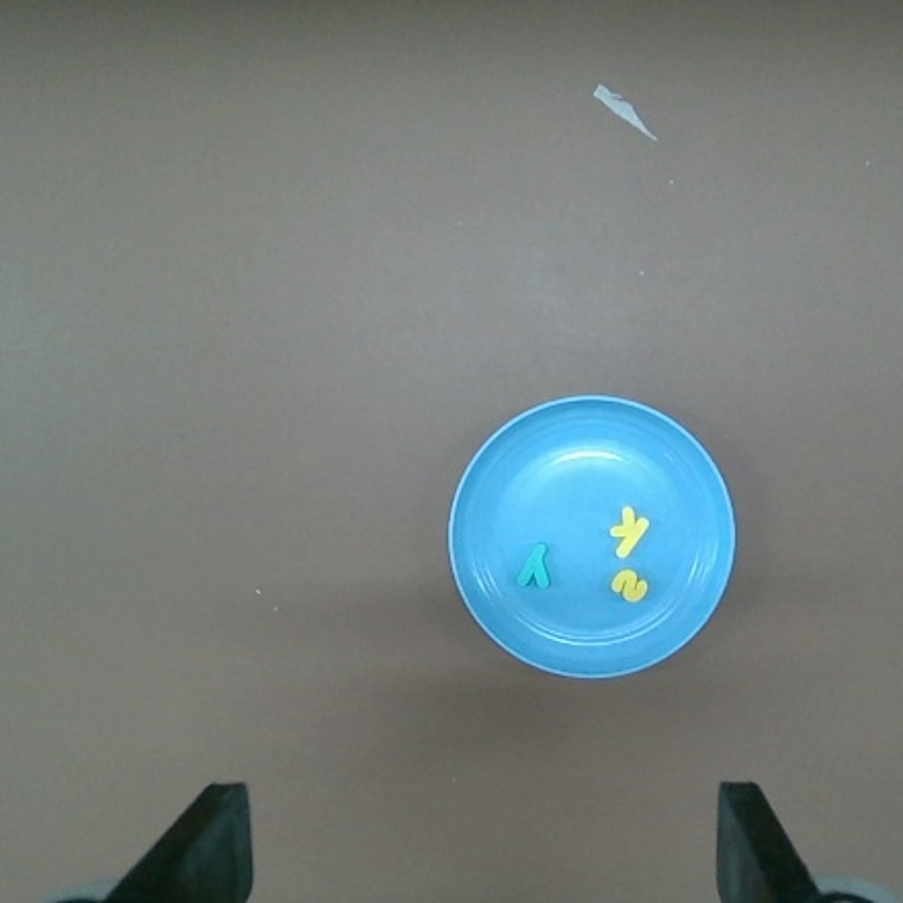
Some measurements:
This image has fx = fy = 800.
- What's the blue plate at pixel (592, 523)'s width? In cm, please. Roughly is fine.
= 20
